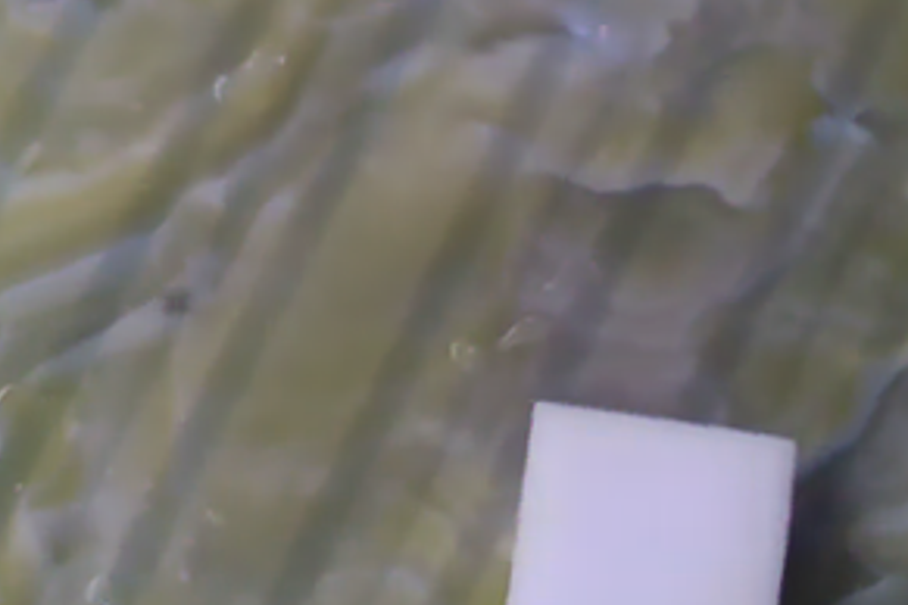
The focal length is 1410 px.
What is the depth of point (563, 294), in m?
0.393
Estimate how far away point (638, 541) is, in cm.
35.9
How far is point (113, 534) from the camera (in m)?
0.377
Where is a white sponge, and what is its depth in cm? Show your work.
Position in the image: (656, 497)
Edges: (519, 535), (782, 568)
Apparent span = √((782 − 519)² + (568 − 535)²) = 265 px
Actual span ≈ 6.8 cm
Distance from the camera = focal length × actual span ÷ apparent span = 1410 × 6.8 ÷ 265 = 36.2 cm
